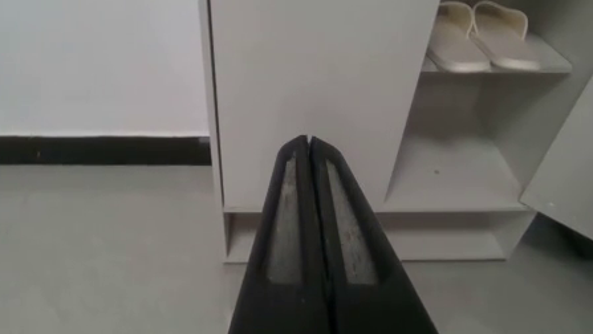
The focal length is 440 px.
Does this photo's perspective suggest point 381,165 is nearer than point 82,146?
Yes

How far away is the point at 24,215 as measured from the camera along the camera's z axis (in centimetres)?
73.1

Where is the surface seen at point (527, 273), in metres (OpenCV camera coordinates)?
(0.377, 0.175, 0.732)

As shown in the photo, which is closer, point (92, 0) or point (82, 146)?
point (92, 0)

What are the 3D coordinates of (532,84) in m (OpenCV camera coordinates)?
(0.338, -0.119, 0.645)

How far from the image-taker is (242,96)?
0.474 m

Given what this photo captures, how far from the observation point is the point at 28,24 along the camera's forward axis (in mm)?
649

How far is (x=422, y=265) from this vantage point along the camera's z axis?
2.386ft

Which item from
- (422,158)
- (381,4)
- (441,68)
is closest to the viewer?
(381,4)

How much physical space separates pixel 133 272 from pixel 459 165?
543mm

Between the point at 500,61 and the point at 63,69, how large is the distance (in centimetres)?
65.3

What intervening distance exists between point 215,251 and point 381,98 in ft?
1.234

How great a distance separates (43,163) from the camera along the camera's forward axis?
805mm

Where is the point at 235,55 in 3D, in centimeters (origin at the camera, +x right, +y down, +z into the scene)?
(-6.3, -11.4, 44.2)

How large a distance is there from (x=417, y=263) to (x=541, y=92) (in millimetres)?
316

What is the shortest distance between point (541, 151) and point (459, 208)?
5.28 inches

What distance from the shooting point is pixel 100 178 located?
80.1 cm

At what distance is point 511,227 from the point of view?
0.705 metres

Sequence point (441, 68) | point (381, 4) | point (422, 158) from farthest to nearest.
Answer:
point (422, 158) > point (441, 68) > point (381, 4)

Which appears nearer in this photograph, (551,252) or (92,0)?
(92,0)

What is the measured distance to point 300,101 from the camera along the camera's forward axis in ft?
1.606

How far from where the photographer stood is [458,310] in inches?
26.47

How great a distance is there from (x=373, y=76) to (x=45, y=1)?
504mm
